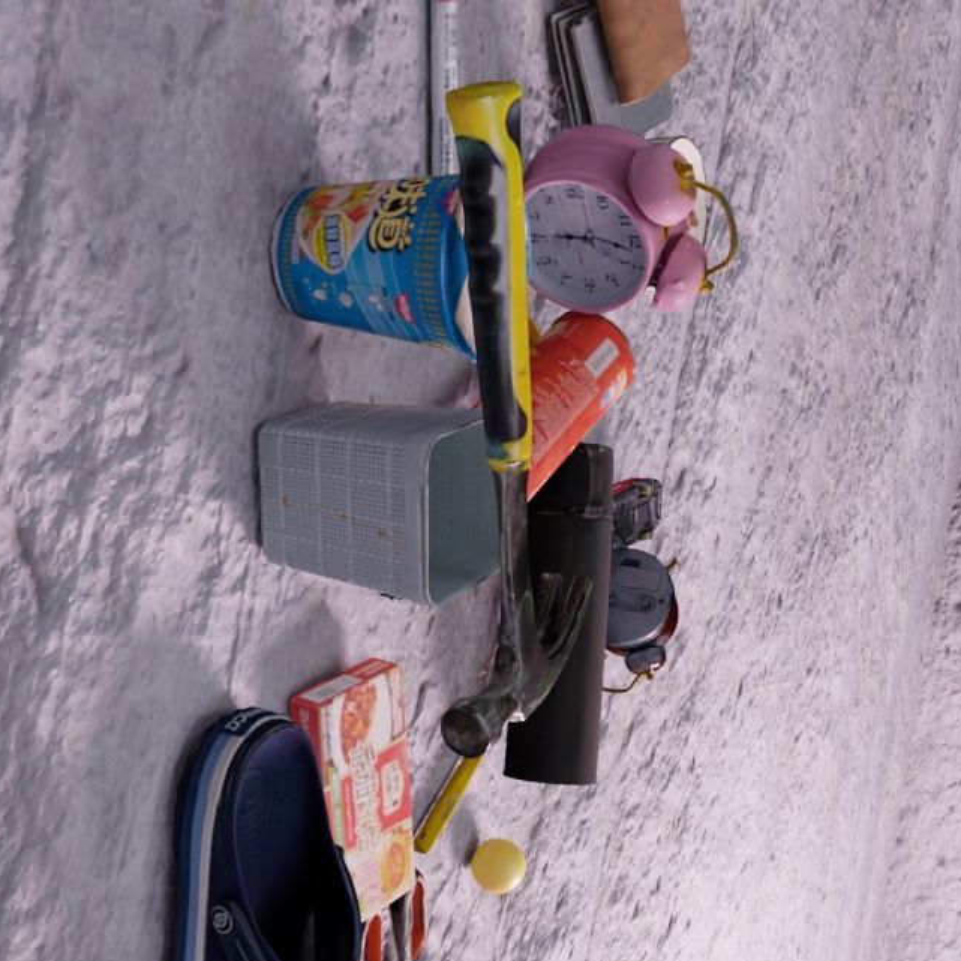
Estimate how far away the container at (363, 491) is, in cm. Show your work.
Edge pixels: (259, 504), (497, 504)
True size parallel to the image plane: about 12.6 cm
Apparent size = 497 - 259 = 238 px
Focal length: about 1380 px
Depth = focal length * true size / apparent size = 1380 * 12.6 / 238 = 73.1 cm
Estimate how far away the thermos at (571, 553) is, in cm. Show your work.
Edge pixels: (580, 444), (552, 785)
True size parallel to the image plane: about 24.4 cm
Apparent size = sqrt((580 - 552)^2 + (785 - 444)^2) = 342 px
Depth = focal length * true size / apparent size = 1380 * 24.4 / 342 = 98.5 cm
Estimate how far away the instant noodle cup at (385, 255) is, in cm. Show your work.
Edge pixels: (271, 266), (468, 266)
True size parallel to the image plane: about 10.2 cm
Apparent size = 468 - 271 = 197 px
Depth = focal length * true size / apparent size = 1380 * 10.2 / 197 = 71.5 cm
